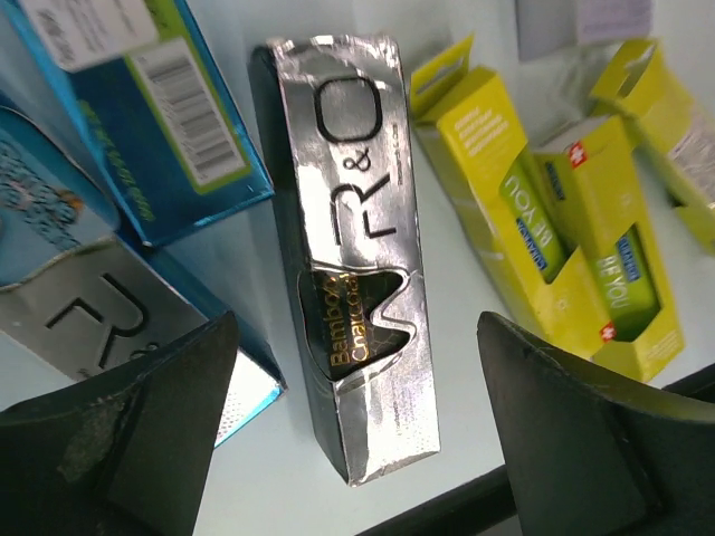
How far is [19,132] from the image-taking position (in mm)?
129

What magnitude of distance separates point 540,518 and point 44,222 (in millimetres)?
161

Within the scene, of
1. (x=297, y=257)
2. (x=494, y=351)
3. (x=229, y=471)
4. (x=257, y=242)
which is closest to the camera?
(x=494, y=351)

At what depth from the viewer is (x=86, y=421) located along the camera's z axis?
0.225 feet

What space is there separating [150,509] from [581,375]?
0.307 feet

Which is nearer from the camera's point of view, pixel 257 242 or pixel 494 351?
pixel 494 351

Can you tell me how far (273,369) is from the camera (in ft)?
0.584

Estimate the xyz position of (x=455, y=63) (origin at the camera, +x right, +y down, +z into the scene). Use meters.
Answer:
(0.042, -0.094, 0.195)

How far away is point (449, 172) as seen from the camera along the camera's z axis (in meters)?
0.199

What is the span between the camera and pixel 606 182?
212 millimetres

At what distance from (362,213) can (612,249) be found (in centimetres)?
15.1

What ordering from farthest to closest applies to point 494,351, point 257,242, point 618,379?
point 257,242, point 494,351, point 618,379

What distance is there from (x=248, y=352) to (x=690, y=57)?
30.1 centimetres

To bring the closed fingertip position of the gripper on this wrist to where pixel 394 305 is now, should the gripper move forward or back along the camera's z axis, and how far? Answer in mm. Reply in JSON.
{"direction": "forward", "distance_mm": 31}

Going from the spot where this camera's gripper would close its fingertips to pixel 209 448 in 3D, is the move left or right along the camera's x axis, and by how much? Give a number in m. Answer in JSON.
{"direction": "left", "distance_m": 0.041}

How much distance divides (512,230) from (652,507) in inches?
5.97

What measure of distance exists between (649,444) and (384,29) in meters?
0.189

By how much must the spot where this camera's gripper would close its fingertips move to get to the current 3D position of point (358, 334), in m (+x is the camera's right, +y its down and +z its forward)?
(0.001, 0.008, 0.028)

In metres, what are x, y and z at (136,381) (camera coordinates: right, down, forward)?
(-0.046, 0.022, 0.088)

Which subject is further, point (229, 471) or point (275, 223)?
point (229, 471)

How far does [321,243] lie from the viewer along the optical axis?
16.4cm

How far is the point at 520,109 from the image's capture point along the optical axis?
0.738 ft

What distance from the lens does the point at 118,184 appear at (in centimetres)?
13.8

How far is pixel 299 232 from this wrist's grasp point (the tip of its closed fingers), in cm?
4.1

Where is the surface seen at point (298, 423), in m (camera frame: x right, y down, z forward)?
(-0.032, 0.078, 0.223)

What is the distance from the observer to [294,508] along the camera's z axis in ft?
0.769

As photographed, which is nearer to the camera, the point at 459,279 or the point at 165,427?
the point at 165,427
